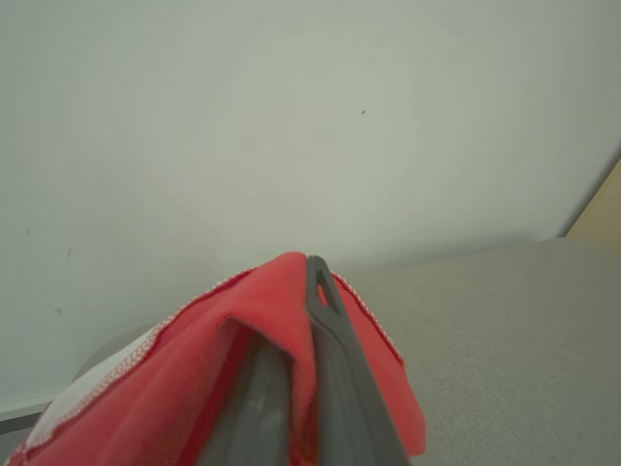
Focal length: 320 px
- Is the spot at pixel <608, 235> less than 30cm out from the lens? Write 1 for yes and 0 for no.
- 0
- Distance, the spot at pixel <608, 235> to the spot at pixel <250, 175>? Measure in centimeters.
- 84.5cm.
- i need the depth for the spot at pixel <538, 429>
Measure in centimeters.
- 26.1cm.
- Roughly how far is the spot at pixel <487, 362> from the spot at pixel <538, 429> in the actual scene? Measure in centimeters.
- 7.3cm.
